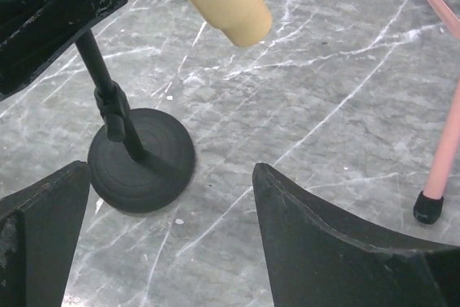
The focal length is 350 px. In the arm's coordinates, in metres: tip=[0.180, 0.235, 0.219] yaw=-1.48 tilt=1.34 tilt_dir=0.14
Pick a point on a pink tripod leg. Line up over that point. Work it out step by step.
Pink tripod leg: at (430, 200)
Where the gripper would land: (222, 242)
Offset right in the picture ~ 0.180 m
Offset up in the picture ~ 0.028 m
Picture right, in the arm's axes = (cos(yaw), sin(yaw)) = (cos(-1.48), sin(-1.48)) = (0.091, -0.996)
Picture up, in the arm's axes = (-sin(yaw), cos(yaw)) = (0.996, 0.091)
Move = offset right * picture right + offset up * picture up = 0.180 * (0.091, -0.996) + 0.028 * (0.996, 0.091) = (0.044, -0.177) m
Goal = tip + move = (0.180, 0.235) + (0.044, -0.177) = (0.224, 0.058) m
Distance to move = sqrt(0.044**2 + (-0.177)**2) = 0.182 m
Lined up already (within 0.02 m)? 0.182 >= 0.02, so no
